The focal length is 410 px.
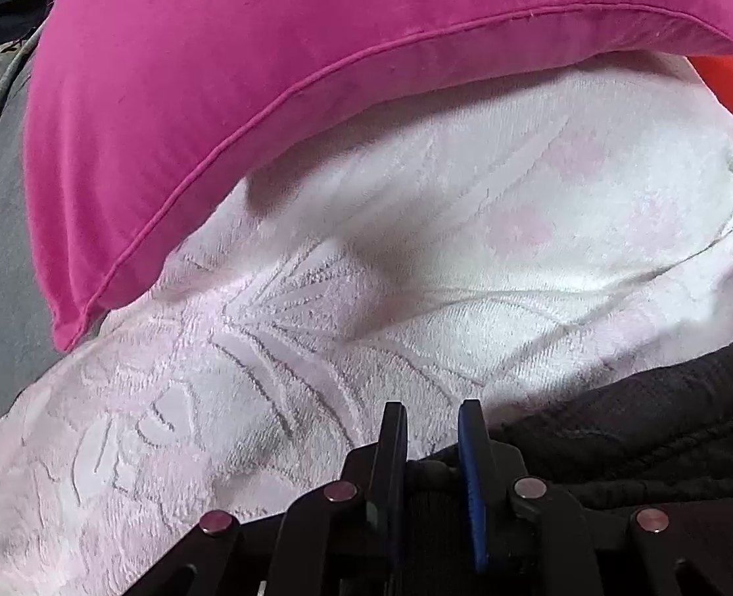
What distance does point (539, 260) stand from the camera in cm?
17.3

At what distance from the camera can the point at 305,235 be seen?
0.666 ft

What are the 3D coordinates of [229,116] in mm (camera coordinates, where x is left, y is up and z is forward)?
(36, 46, 91)

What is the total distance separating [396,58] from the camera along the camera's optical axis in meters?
0.095

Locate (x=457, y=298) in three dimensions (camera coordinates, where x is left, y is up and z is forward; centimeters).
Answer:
(-4.2, 0.0, 18.5)

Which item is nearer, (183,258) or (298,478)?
(298,478)

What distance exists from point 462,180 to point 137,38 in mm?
142

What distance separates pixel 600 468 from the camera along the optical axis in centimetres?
10.7

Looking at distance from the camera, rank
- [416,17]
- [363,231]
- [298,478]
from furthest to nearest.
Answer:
[363,231]
[298,478]
[416,17]

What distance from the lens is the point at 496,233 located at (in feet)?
0.568

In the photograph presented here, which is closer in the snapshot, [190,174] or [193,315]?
[190,174]

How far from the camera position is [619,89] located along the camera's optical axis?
5.88 inches

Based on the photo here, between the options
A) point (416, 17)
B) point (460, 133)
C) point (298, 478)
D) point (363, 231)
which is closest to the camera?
point (416, 17)

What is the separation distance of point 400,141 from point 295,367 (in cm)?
11.3

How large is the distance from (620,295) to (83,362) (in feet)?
1.034

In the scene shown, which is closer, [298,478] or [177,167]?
[177,167]

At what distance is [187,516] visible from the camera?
0.139 meters

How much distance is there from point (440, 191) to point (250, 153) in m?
0.094

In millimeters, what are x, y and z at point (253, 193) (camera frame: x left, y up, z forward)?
(61, 55, 203)

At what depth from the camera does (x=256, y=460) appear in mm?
149

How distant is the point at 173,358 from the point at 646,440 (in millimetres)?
220

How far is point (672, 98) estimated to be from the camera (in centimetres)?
15.0

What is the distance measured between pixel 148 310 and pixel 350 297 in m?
0.131
